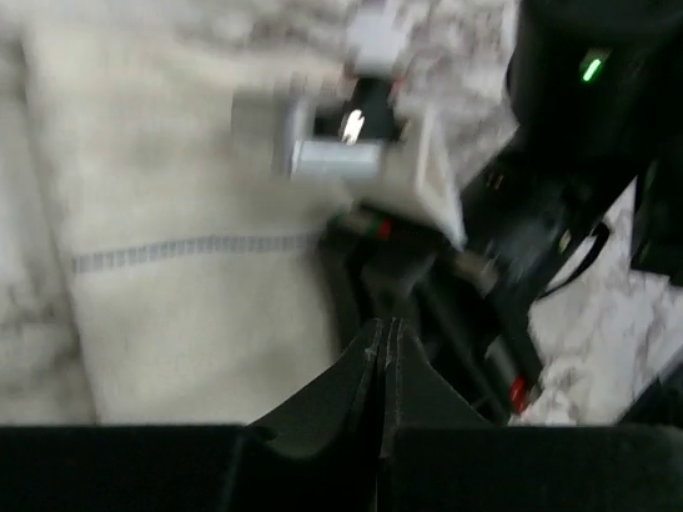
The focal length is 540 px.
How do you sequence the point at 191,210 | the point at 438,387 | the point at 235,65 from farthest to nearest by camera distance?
the point at 235,65
the point at 191,210
the point at 438,387

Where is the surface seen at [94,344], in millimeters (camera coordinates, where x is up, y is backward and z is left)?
(-30, -191, 82)

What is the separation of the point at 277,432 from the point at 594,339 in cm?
42.5

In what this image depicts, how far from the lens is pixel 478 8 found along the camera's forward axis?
382 mm

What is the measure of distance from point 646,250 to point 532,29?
0.348 feet

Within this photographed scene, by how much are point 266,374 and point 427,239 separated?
0.09 metres

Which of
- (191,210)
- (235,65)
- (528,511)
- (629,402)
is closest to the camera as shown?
(528,511)

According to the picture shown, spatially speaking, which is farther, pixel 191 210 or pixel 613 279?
pixel 613 279

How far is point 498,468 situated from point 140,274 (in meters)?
0.19

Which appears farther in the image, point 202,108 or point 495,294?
point 202,108

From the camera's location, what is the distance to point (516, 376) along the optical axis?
212 mm

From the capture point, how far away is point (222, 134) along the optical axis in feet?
0.77

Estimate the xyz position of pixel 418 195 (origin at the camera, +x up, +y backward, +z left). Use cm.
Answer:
(1.9, -17.4, -2.5)

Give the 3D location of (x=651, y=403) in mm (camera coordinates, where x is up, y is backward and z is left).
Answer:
(-142, -483, -297)

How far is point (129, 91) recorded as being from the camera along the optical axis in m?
0.21

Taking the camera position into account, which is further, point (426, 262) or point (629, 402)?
point (629, 402)

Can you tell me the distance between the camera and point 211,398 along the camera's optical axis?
0.21 metres

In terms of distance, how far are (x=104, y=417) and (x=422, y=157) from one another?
136mm

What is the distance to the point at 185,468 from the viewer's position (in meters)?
0.03

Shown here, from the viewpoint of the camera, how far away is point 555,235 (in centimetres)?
20.9

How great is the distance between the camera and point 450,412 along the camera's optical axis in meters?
0.08

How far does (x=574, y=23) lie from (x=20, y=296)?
18.9 cm

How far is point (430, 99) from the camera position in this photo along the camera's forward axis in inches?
13.01
